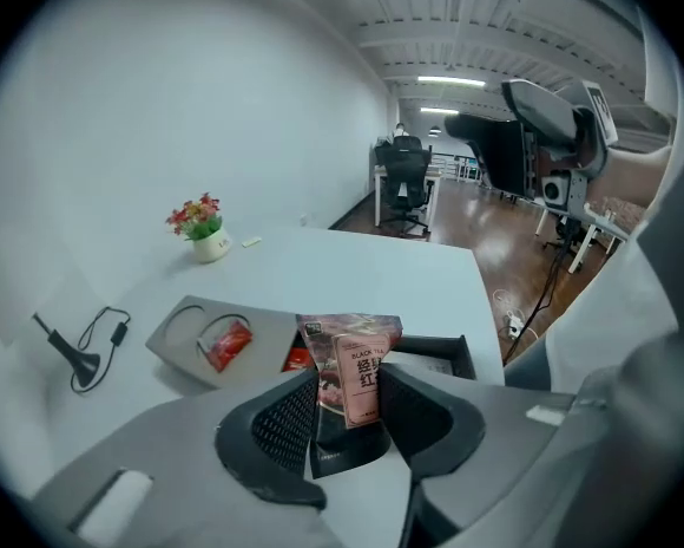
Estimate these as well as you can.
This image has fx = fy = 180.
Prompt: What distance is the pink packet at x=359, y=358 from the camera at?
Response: Approximately 10.4 cm.

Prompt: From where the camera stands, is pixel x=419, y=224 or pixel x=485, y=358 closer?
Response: Pixel x=485, y=358, I think.

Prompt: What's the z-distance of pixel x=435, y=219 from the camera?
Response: That's 245.4 cm.

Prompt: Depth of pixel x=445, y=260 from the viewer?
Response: Its depth is about 40.4 cm.

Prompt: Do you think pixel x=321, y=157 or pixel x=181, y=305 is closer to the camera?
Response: Closer: pixel x=181, y=305

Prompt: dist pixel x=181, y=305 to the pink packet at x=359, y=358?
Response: About 32.0 cm apart.

